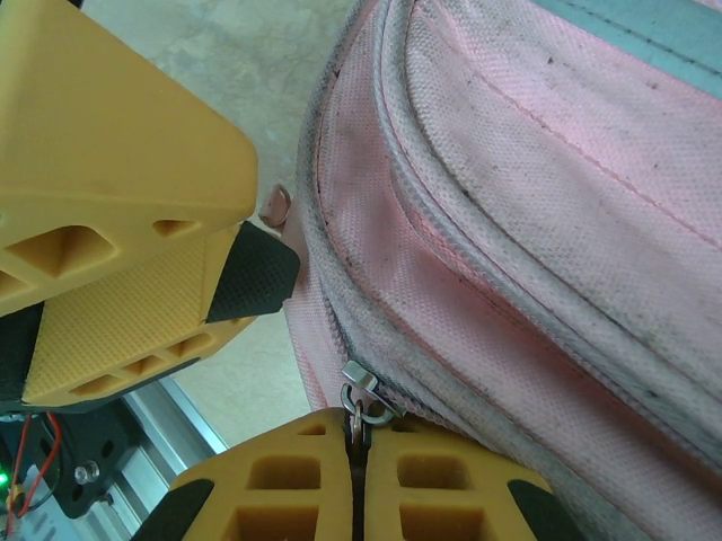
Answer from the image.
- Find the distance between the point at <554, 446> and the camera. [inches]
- Roughly 2.9 inches.
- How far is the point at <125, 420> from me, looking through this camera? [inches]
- Roughly 9.7 inches.
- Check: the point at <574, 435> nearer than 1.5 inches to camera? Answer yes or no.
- No.
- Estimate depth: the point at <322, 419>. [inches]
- Roughly 3.3 inches.
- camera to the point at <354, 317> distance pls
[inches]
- Roughly 3.5 inches.
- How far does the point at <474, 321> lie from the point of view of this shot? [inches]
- Roughly 3.2 inches.
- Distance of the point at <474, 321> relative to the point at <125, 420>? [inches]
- Roughly 9.5 inches.
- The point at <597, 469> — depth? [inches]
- Roughly 2.8 inches.
